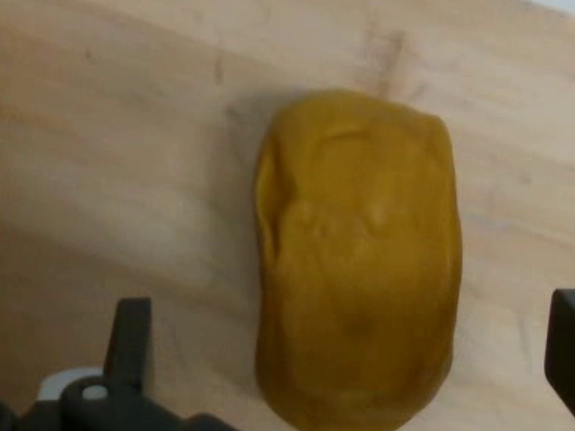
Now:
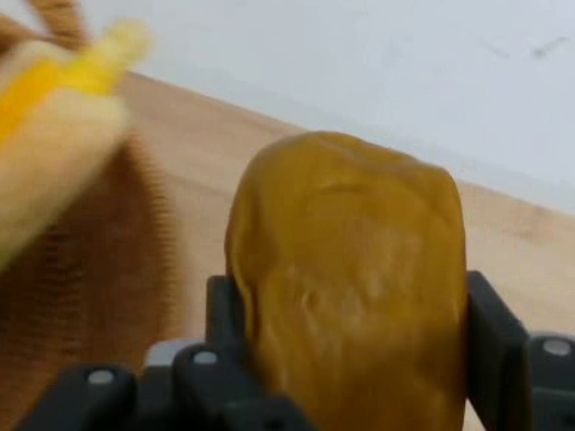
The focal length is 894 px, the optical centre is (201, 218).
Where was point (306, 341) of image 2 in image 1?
moved
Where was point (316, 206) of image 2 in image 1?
moved
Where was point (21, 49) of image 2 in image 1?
out of view
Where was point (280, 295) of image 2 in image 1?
moved
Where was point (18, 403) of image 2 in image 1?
out of view
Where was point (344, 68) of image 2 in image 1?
out of view
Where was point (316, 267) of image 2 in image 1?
moved
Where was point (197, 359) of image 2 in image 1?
on the gripper
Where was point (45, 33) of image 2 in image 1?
out of view
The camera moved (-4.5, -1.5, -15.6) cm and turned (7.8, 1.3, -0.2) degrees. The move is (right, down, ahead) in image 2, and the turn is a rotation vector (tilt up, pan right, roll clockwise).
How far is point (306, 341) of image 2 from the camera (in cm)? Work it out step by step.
Match in image 1: it moved, so can't triangulate
Depth ≈ 16.5 cm
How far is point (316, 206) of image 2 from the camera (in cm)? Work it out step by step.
Match in image 1: it moved, so can't triangulate
Depth ≈ 17.7 cm
